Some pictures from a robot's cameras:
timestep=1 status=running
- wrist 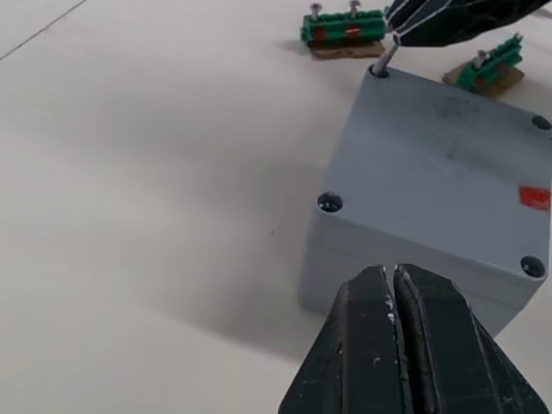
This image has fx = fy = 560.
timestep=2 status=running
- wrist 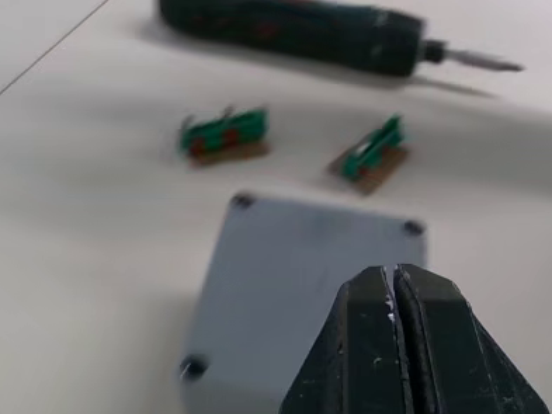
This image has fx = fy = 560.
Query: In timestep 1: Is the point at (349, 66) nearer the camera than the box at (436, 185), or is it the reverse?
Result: Between the point at (349, 66) and the box at (436, 185), the one more in the foreground is the box at (436, 185).
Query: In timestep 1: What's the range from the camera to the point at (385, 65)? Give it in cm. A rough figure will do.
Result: The distance between the camera and the point at (385, 65) comes out to 19 cm.
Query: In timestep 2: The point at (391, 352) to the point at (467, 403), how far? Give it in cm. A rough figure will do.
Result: The straight-line distance between the point at (391, 352) and the point at (467, 403) is 1 cm.
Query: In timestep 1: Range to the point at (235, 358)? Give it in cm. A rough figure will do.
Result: The range from the camera to the point at (235, 358) is 18 cm.
